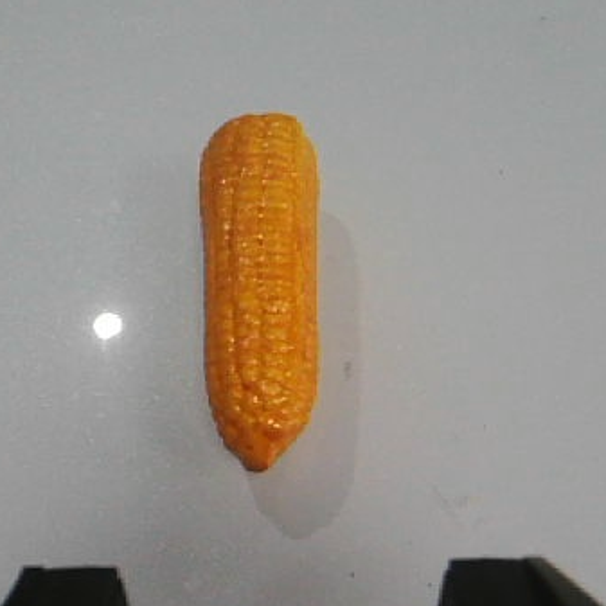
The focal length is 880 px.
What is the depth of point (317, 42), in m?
0.395
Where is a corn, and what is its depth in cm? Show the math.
Pixel: (258, 162)
Edge pixels: (258, 115), (258, 470)
Size in pixels = 470 - 115 = 355 px
Physical size ~ 12.9 cm
Distance from the camera = focal length * physical size / size in pixels = 880 * 12.9 / 355 = 32.0 cm
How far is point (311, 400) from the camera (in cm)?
29.9
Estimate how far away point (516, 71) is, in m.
0.376
